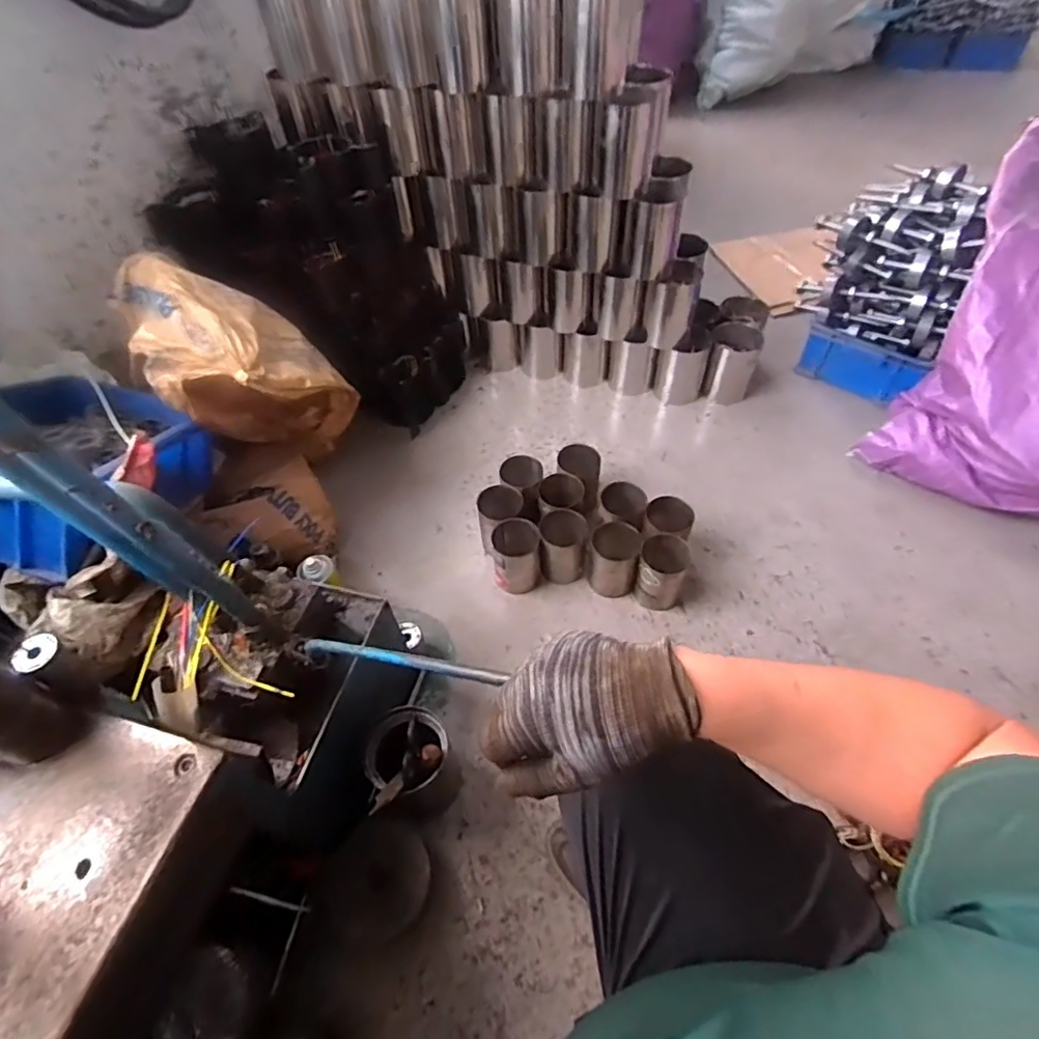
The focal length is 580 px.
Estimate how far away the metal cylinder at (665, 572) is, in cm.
111.2
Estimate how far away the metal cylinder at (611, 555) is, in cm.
113.2
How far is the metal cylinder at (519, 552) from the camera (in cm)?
114.0
